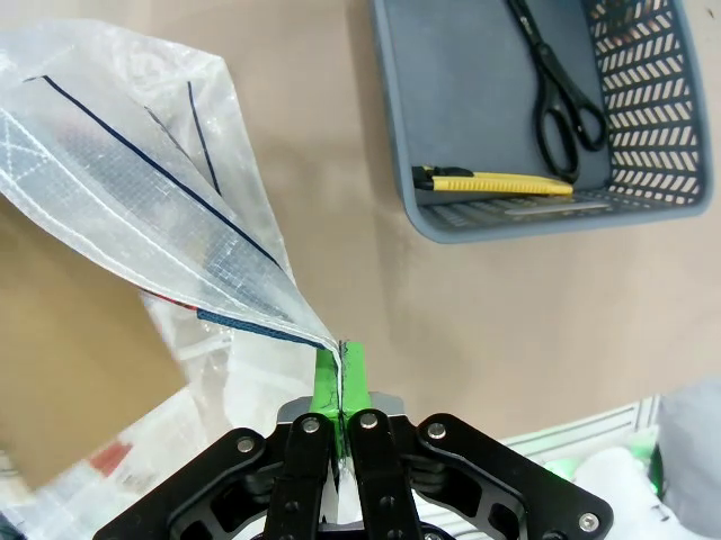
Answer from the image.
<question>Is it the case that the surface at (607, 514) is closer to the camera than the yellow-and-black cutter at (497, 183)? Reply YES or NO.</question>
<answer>YES</answer>
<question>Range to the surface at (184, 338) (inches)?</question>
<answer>13.2 in</answer>
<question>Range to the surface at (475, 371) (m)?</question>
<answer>0.369 m</answer>
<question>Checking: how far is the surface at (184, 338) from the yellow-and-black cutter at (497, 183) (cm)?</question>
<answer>29.7 cm</answer>
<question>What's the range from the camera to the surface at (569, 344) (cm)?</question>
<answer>36.7 cm</answer>
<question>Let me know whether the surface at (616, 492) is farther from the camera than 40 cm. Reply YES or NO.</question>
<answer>YES</answer>
